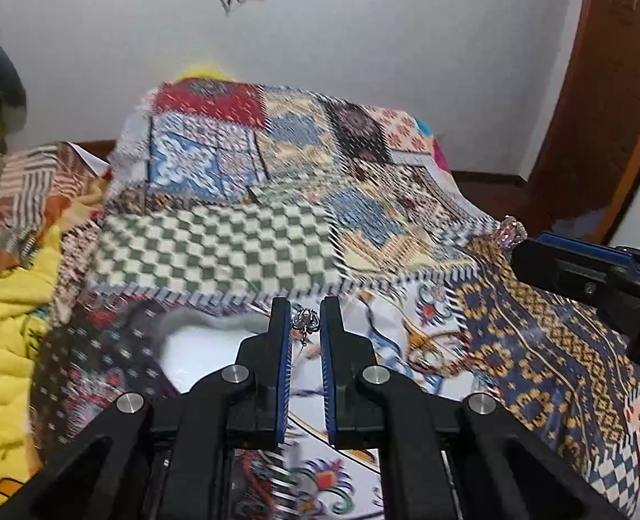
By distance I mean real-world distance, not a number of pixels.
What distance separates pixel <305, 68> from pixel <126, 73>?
787 mm
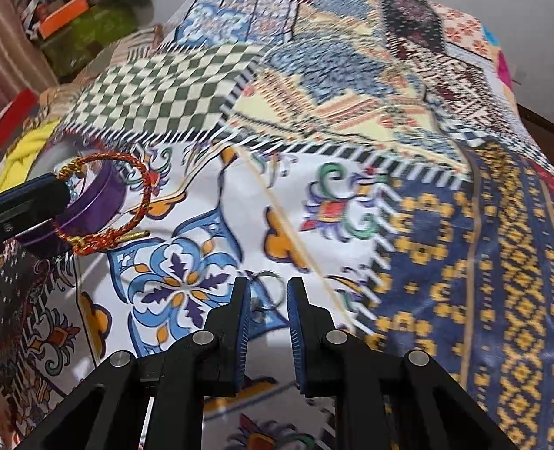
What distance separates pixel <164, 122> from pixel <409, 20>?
526 mm
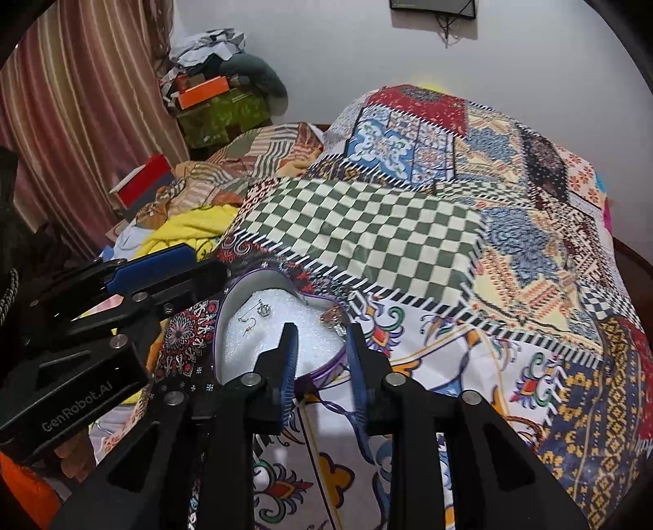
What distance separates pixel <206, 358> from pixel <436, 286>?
196 mm
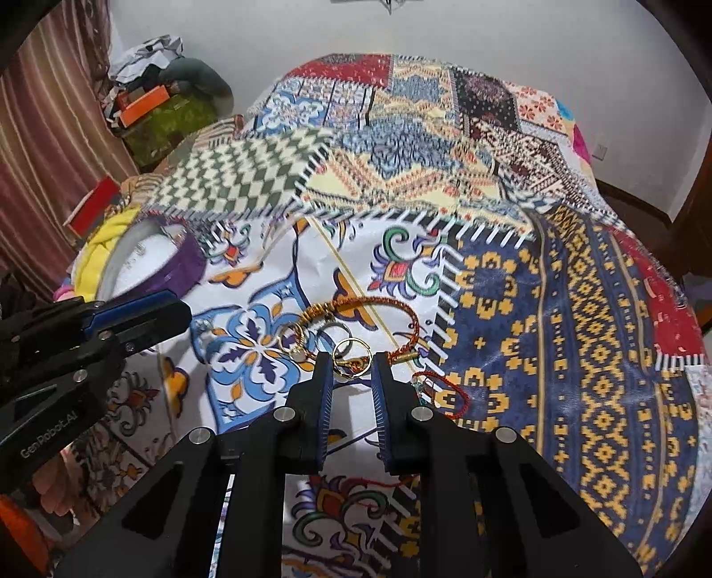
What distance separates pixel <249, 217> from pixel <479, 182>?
207 mm
